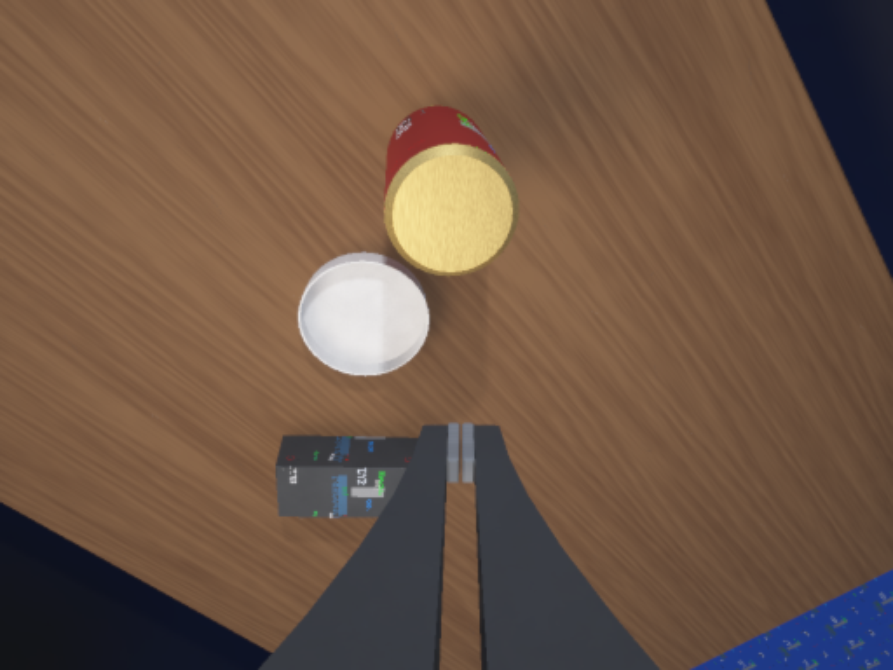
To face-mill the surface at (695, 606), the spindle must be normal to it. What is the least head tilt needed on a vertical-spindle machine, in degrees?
0
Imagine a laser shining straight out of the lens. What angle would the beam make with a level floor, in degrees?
60
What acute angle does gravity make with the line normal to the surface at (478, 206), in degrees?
0
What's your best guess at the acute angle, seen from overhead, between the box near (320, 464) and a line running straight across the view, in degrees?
5
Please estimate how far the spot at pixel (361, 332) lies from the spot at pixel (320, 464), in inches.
4
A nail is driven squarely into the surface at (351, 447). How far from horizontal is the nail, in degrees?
0
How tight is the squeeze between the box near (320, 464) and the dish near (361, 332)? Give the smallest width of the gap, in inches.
3
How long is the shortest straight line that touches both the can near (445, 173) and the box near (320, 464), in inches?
8
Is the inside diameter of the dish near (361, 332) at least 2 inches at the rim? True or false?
True.
